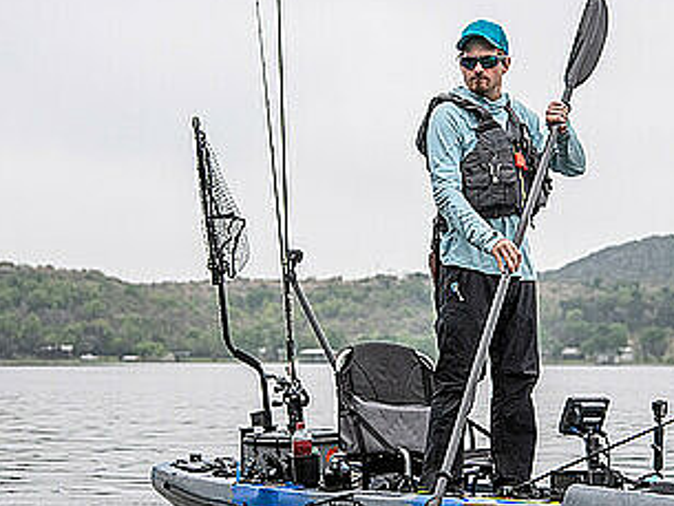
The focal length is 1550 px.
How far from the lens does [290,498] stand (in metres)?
9.78

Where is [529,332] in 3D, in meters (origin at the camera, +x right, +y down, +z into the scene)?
(1.08, 0.45, 8.70)

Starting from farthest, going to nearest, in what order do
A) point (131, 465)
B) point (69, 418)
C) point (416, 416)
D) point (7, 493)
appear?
point (69, 418)
point (131, 465)
point (7, 493)
point (416, 416)

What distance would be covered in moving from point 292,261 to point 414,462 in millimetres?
1742

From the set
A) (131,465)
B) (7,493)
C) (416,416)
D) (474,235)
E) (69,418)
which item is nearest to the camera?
(474,235)

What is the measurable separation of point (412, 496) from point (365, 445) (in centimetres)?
120

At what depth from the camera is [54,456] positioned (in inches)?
739

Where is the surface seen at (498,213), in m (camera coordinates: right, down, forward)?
(0.91, -0.22, 8.70)

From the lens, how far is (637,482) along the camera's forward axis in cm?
842

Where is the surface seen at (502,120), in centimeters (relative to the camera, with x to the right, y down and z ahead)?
(95, -76, 887)

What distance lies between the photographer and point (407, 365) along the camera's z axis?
10.1m

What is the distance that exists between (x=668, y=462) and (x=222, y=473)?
7.95 m

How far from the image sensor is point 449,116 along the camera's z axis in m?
8.74

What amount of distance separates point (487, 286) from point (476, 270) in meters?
0.11

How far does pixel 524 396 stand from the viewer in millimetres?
8718

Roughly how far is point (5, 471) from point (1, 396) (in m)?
32.4

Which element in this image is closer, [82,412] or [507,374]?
[507,374]

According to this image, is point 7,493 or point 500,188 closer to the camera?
point 500,188

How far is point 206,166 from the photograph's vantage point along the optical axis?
11242 millimetres

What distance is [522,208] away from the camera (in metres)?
8.76

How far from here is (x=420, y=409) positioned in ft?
32.6

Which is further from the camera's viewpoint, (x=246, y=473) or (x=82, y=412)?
(x=82, y=412)

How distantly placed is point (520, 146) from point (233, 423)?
22.5 meters
